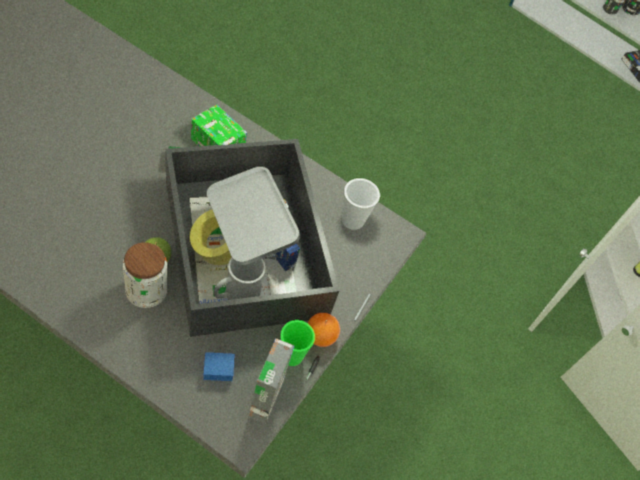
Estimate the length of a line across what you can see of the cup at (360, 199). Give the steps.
Physical span ~ 11.4 cm
Opposite edges: (357, 228), (363, 179)
Apparent span = sqrt((363 - 357)**2 + (228 - 179)**2) = 49 px
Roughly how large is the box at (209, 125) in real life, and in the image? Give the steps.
Physical span ~ 10.6 cm
Opposite edges: (191, 127), (236, 123)
Apparent span = sqrt((236 - 191)**2 + (127 - 123)**2) = 45 px
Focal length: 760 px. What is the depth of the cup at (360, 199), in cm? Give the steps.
Depth = focal length * physical span / apparent span = 760 * 11.4 / 49 = 176.8 cm
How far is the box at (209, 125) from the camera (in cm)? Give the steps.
Depth = focal length * physical span / apparent span = 760 * 10.6 / 45 = 179.0 cm
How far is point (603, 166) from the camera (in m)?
2.859
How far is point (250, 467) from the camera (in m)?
1.445
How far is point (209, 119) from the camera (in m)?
1.794
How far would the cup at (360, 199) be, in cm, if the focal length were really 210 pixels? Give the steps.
Depth = focal length * physical span / apparent span = 210 * 11.4 / 49 = 48.9 cm
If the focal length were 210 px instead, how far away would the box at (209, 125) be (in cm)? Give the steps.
Depth = focal length * physical span / apparent span = 210 * 10.6 / 45 = 49.5 cm
